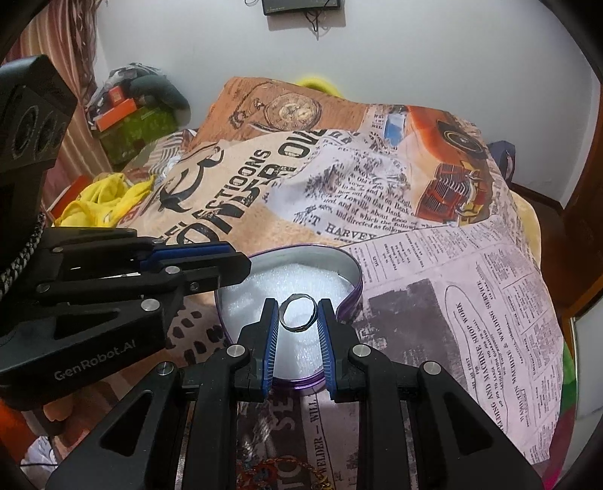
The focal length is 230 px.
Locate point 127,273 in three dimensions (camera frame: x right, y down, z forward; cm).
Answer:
(-9.7, 1.4, 10.9)

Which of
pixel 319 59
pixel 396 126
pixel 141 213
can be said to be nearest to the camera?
pixel 141 213

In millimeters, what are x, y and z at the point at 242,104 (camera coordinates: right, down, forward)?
(-128, -360, 487)

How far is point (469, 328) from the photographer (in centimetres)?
12.9

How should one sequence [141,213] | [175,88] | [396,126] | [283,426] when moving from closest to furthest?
[283,426] < [141,213] < [396,126] < [175,88]

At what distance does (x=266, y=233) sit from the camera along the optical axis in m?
0.213

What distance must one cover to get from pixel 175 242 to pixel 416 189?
262mm

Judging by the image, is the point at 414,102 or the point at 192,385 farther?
the point at 414,102

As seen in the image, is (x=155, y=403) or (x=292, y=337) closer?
(x=155, y=403)

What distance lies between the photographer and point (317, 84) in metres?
1.046

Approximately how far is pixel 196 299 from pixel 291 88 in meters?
0.599

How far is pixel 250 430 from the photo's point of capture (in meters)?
0.109

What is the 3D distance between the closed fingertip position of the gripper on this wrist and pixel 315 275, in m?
0.042

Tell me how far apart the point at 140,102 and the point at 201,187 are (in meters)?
1.444

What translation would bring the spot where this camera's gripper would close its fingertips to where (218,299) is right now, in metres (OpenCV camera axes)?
(-0.049, -0.005, 0.010)

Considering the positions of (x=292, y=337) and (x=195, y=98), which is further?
(x=195, y=98)

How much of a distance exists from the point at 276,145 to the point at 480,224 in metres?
0.280

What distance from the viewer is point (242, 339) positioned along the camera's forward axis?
0.086m

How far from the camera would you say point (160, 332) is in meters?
0.067

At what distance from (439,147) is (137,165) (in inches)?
45.65

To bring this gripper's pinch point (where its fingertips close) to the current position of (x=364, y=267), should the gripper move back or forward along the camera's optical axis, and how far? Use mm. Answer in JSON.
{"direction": "forward", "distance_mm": 56}

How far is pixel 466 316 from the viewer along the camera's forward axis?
136 mm

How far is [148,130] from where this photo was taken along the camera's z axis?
1.178 m

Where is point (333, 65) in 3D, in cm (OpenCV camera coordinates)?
(21.2, -99.1, 94.9)

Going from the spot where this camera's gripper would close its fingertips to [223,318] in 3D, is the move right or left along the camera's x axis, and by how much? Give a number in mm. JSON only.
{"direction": "left", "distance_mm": 44}

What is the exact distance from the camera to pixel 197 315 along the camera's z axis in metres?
0.161

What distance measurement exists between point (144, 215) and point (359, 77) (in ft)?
4.163
